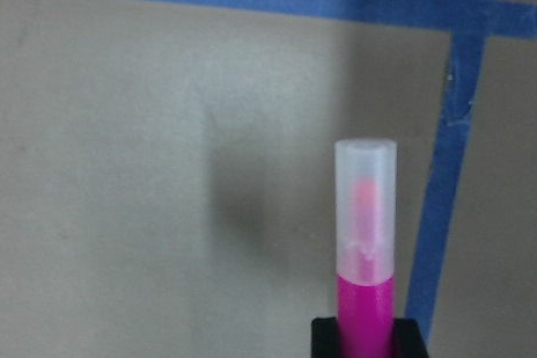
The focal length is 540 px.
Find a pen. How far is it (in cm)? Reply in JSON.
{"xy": [363, 160], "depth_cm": 13.6}
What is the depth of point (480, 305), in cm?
18.2
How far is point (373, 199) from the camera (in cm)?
13.8
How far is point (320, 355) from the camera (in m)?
0.135
